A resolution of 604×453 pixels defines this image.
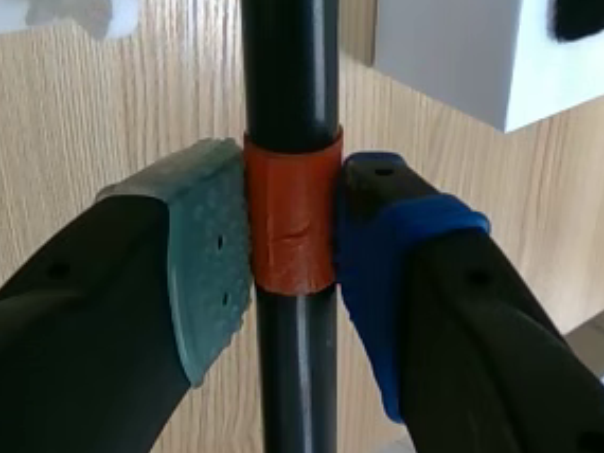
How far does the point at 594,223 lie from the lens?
0.545 m

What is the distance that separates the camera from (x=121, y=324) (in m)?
0.091

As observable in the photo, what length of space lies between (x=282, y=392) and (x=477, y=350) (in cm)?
6.0

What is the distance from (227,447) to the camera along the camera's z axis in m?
0.430

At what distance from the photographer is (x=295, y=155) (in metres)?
0.115

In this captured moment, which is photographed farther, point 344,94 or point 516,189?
point 516,189

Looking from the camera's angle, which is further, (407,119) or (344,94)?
(407,119)

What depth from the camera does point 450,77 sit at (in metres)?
0.323

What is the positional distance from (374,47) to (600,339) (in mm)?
1681

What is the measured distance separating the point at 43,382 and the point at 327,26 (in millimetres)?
56

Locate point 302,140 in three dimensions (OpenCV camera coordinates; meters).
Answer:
(0.000, -0.012, 0.114)

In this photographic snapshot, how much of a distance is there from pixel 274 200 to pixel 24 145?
192mm

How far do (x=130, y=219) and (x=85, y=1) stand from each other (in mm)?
145

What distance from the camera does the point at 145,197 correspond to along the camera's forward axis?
103 mm

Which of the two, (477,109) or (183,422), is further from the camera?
(183,422)

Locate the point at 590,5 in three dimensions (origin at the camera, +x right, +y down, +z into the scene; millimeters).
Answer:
(106, -82, 293)

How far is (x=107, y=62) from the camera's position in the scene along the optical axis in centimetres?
29.0

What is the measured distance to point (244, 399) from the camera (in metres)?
0.420

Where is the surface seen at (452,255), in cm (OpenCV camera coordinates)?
(1.7, 0.3, 9.5)

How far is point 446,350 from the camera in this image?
0.087 metres

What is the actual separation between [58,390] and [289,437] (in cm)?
6.3

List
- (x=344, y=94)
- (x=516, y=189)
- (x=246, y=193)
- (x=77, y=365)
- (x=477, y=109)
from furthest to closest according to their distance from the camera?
(x=516, y=189) → (x=344, y=94) → (x=477, y=109) → (x=246, y=193) → (x=77, y=365)

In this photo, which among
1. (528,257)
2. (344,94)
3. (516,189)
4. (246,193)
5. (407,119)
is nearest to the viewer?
(246,193)
